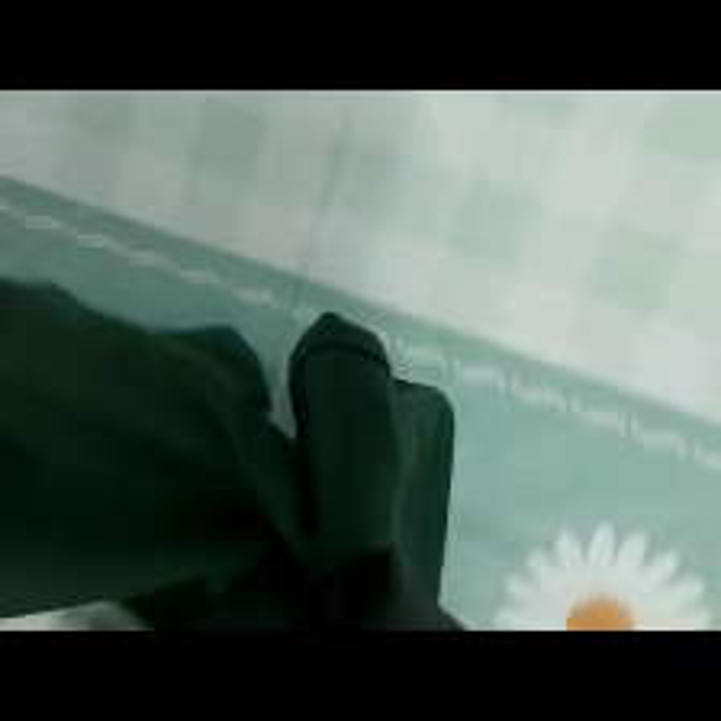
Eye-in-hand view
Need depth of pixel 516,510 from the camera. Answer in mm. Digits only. 457
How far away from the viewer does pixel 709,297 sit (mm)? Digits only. 413
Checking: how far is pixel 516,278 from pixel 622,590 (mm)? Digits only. 204
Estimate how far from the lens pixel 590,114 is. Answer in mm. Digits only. 405
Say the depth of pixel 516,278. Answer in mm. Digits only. 430
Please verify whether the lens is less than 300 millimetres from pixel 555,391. no
